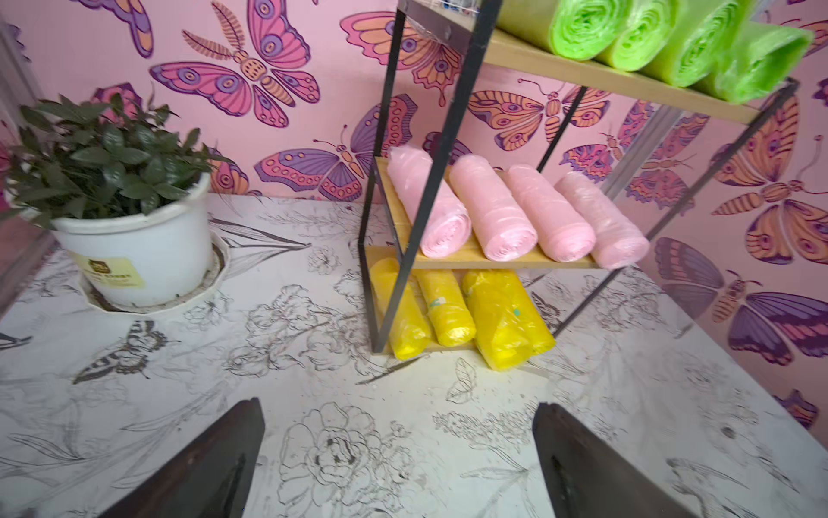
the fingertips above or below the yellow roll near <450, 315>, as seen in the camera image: below
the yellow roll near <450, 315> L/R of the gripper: right
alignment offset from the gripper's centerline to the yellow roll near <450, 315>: 7cm to the right; 16cm down
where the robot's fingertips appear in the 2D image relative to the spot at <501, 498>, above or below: above
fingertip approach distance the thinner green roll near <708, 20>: 19cm
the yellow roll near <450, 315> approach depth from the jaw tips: 26cm
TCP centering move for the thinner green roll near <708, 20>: 22cm to the right; 13cm up
